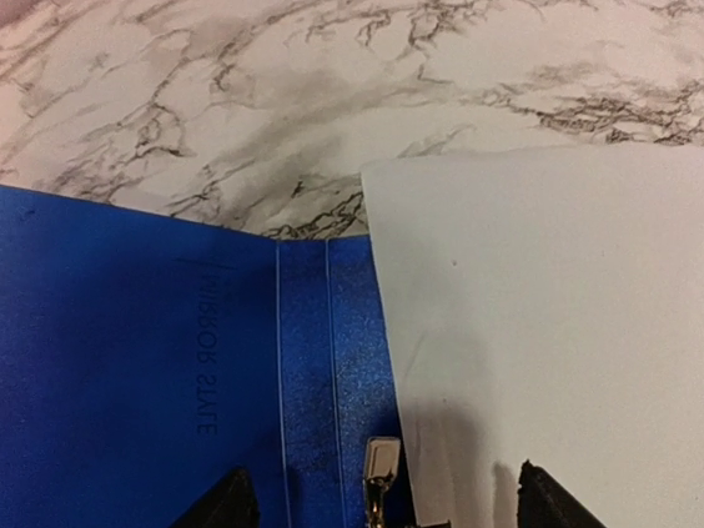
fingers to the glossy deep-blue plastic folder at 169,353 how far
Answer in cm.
7.9 cm

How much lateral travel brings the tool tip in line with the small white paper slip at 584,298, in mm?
Right: 78 mm

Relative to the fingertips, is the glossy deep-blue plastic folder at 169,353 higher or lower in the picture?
Higher

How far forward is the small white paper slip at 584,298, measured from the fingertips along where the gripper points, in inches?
3.0 in

